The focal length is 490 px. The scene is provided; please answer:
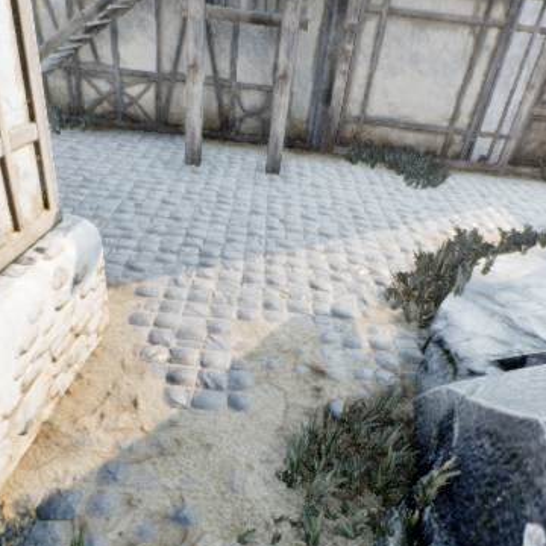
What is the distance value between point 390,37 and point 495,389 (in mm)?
8292

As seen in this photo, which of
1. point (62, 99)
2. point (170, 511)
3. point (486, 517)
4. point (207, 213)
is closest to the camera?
point (486, 517)

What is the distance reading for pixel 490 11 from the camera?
9.38 metres

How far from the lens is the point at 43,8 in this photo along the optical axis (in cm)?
934

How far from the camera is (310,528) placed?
2.55 meters

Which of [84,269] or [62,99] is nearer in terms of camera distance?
[84,269]

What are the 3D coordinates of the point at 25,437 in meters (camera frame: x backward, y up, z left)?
(-2.92, -1.06, 1.59)

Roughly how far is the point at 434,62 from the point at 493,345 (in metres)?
7.46

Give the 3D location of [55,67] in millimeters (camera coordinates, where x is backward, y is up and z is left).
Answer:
(-9575, 3705, 4061)

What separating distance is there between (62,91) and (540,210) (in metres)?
9.06

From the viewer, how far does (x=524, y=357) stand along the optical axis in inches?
128

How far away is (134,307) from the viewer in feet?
15.0

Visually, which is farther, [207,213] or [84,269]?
[207,213]

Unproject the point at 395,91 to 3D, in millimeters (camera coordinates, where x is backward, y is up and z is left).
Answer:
(-9983, 3319, -2290)

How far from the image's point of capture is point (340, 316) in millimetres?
4886

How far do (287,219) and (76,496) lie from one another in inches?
196

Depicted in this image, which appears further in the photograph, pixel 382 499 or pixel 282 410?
pixel 282 410

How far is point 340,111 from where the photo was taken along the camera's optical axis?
399 inches

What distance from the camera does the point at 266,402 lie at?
363cm

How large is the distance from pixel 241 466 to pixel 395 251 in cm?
415

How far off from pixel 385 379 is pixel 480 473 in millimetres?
1579

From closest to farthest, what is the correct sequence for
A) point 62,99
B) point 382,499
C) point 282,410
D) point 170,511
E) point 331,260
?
point 170,511
point 382,499
point 282,410
point 331,260
point 62,99

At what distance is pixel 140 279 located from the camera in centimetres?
505
